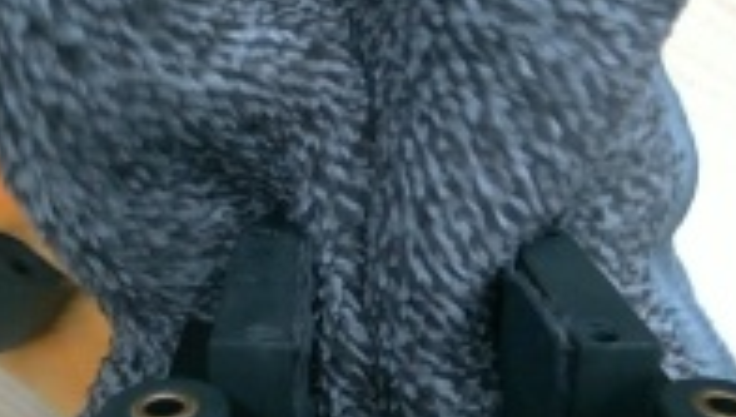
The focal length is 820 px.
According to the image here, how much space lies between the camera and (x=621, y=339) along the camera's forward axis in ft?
0.23

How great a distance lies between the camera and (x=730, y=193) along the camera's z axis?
0.894 ft

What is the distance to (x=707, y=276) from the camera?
10.07 inches

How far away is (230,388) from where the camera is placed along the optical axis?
0.07 m

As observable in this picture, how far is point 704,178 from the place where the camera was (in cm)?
27.3

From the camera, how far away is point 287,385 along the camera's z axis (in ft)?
0.22

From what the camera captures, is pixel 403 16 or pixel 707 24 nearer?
pixel 403 16

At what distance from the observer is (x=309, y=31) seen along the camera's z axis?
0.08 m

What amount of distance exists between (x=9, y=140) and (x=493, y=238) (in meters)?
0.05

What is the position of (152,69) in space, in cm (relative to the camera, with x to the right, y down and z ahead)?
(-2.0, -1.3, 7.5)

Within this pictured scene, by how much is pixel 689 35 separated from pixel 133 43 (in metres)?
0.27

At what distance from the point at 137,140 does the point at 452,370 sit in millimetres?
40

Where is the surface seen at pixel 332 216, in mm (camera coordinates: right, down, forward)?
(-4, 1, 86)

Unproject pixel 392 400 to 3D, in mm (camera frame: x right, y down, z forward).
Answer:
(2, 20, 86)

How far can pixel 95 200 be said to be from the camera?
8.2 centimetres

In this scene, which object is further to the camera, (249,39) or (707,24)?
(707,24)

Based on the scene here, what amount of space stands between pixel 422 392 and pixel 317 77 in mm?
34

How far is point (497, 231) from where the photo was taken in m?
0.08

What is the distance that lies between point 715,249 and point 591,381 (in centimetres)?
21.1

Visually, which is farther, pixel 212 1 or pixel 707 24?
pixel 707 24
